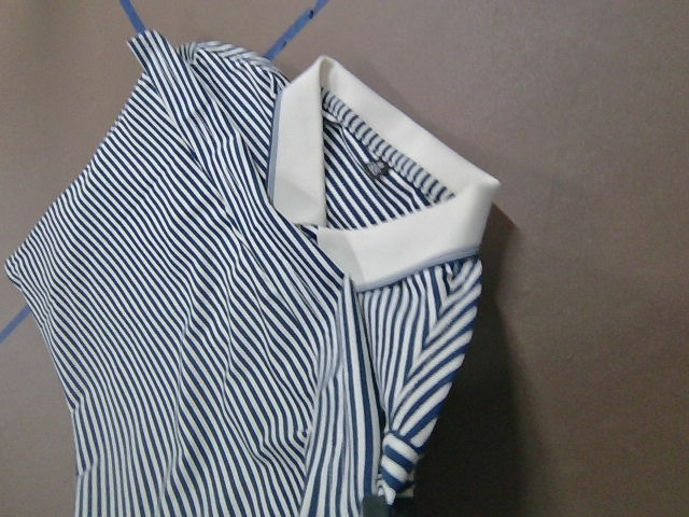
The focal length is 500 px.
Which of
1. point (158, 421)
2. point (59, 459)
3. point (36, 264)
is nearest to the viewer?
point (158, 421)

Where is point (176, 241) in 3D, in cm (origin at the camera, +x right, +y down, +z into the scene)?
(-12.9, -1.1, 37.7)

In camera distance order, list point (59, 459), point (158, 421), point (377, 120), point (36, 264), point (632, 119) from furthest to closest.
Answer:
point (36, 264)
point (59, 459)
point (158, 421)
point (377, 120)
point (632, 119)

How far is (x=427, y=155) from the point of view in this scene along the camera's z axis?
0.916 feet

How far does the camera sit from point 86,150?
1.510ft

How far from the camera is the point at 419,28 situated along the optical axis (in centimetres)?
32.1

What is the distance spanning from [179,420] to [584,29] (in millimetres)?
357

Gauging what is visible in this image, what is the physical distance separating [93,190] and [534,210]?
0.353m

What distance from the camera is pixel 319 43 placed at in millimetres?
356

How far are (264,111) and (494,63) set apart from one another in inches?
6.22

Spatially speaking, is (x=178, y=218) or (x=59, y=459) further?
(x=59, y=459)

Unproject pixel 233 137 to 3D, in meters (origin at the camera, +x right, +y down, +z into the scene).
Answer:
(-0.081, -0.086, 0.359)

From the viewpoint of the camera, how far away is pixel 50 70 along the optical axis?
507 mm

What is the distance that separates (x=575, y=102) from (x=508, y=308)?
118 mm

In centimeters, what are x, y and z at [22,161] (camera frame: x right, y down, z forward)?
(-33.0, -9.8, 50.6)

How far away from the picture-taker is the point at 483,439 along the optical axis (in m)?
0.268

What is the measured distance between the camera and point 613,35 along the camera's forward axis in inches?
10.56

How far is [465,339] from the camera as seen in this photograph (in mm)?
228

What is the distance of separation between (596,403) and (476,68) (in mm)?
199

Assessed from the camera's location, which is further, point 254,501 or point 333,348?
point 254,501

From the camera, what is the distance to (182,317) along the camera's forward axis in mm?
367

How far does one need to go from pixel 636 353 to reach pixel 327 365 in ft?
0.515
